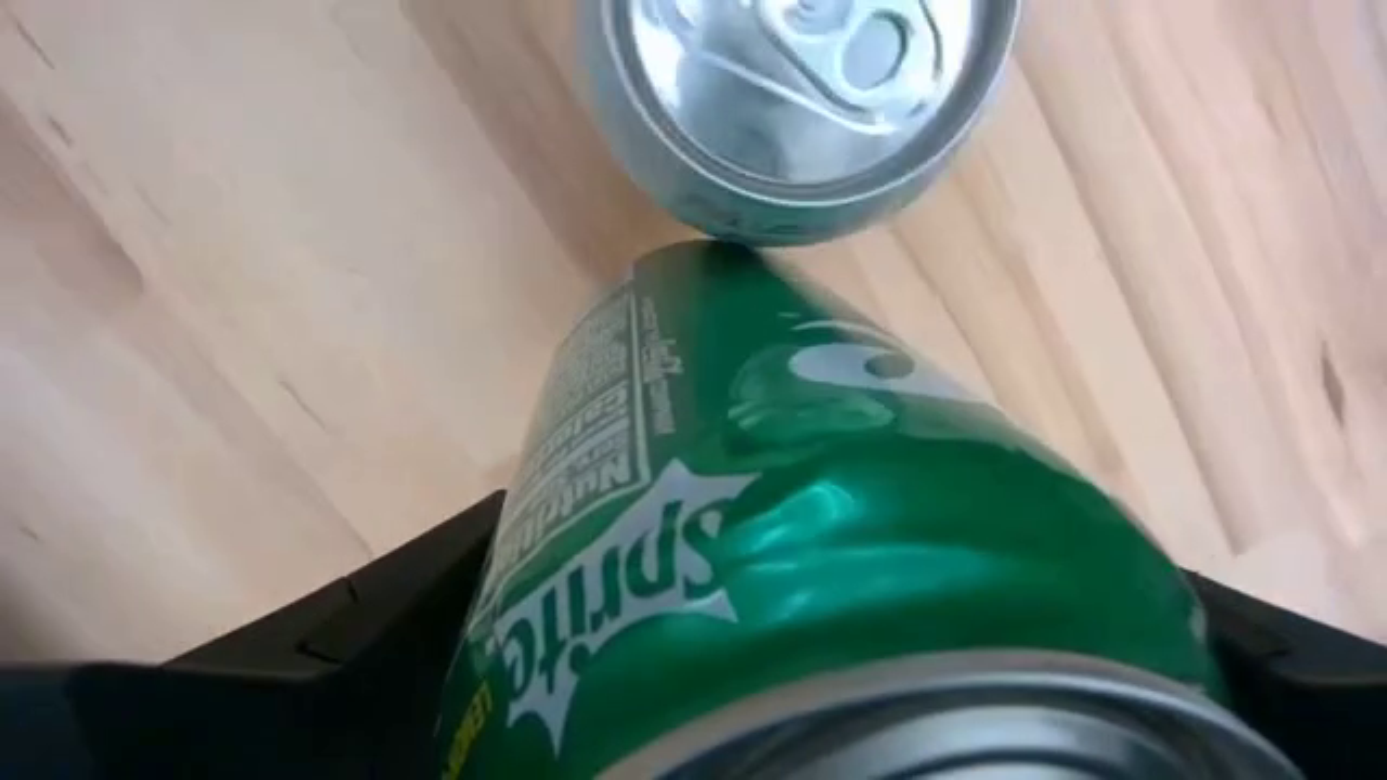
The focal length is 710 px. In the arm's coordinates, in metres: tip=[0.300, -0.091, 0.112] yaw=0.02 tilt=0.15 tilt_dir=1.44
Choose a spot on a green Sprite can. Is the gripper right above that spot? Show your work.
Green Sprite can: at (824, 540)
Spot straight below the gripper: (713, 376)
Gap right in the image ≈ -0.001 m
Gap up in the image ≈ 0.019 m (measured in the arm's xy plane; from this camera angle, the point appears below the landing spot)
Image right, in the arm's axes = (cos(yaw), sin(yaw)) = (cos(0.02), sin(0.02)) = (1.000, 0.020)
Image up, in the arm's axes = (-sin(yaw), cos(yaw)) = (-0.020, 1.000)
Move = gap right × image right + gap up × image up = -0.001 × (1.000, 0.020) + 0.019 × (-0.020, 1.000) = (-0.001, 0.019) m
Target = tip + move = (0.300, -0.091) + (-0.001, 0.019) = (0.299, -0.072) m
Distance to move = √((-0.001)² + 0.019²) = 0.019 m
Lined up (within 0.02 m)? 0.019 < 0.02, so yes
